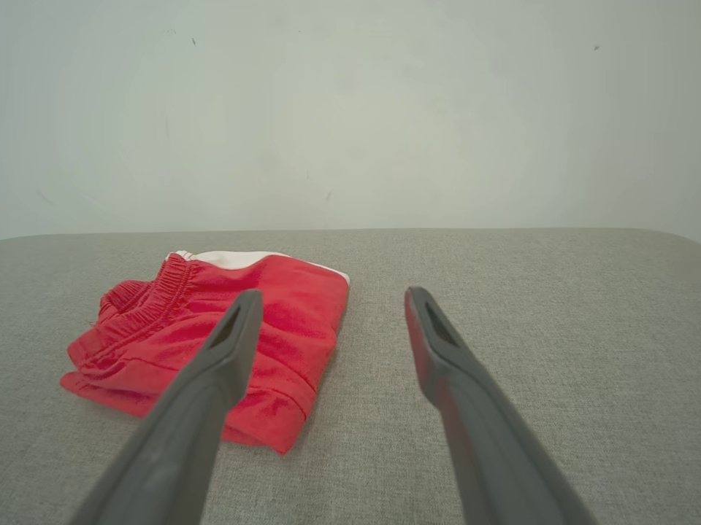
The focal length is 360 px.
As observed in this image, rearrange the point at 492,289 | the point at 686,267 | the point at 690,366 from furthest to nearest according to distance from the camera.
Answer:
the point at 686,267 > the point at 492,289 > the point at 690,366

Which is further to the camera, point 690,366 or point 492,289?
point 492,289

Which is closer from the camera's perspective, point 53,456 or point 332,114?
point 53,456

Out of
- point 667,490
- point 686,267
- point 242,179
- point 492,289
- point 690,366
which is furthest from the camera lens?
point 242,179

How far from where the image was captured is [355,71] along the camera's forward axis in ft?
1.82

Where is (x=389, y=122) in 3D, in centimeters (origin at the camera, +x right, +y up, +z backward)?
(6.1, 22.0, -57.8)

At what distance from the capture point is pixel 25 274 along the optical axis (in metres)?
0.40

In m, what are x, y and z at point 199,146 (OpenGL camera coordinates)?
(-0.261, 0.202, -0.632)

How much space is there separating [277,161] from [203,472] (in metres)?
0.60

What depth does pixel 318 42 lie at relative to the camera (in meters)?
0.55

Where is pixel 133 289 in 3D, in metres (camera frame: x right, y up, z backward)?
(-0.162, -0.020, -0.263)

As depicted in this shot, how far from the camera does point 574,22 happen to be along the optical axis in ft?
1.65

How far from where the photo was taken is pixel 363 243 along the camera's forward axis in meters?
0.42

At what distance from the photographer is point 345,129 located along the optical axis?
1.937 ft

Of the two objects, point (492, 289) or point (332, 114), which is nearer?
point (492, 289)

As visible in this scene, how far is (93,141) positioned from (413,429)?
2.465ft

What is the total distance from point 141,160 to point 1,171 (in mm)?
332

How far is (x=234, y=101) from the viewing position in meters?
0.59

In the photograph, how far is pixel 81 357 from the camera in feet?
0.67

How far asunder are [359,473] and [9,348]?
0.991ft

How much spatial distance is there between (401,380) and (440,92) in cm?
47.7

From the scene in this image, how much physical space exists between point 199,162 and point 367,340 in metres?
0.53

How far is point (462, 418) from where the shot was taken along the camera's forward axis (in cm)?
6.8
